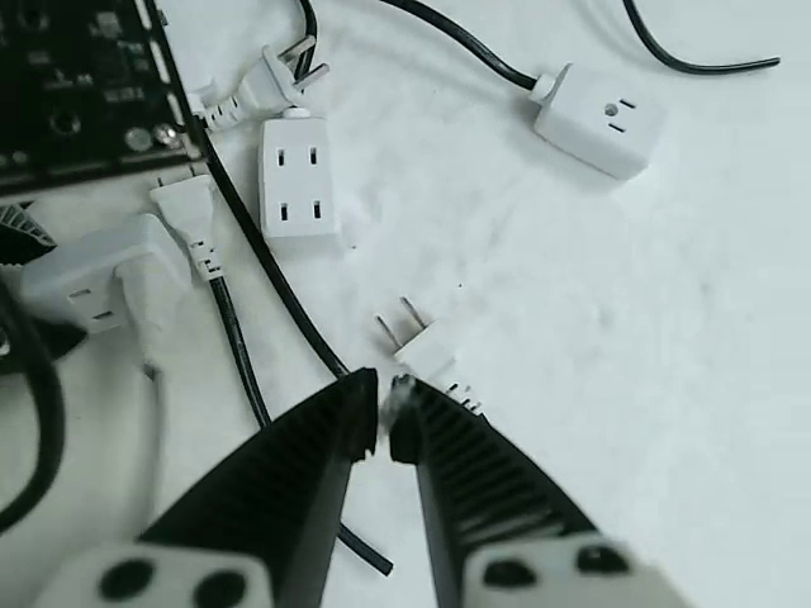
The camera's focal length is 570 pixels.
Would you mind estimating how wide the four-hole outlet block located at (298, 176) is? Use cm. Approximately 3 cm
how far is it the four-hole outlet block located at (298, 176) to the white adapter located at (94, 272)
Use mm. Approximately 77 mm
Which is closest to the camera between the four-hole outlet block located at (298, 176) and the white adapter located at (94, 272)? The white adapter
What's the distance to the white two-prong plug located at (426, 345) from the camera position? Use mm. Approximately 217 mm
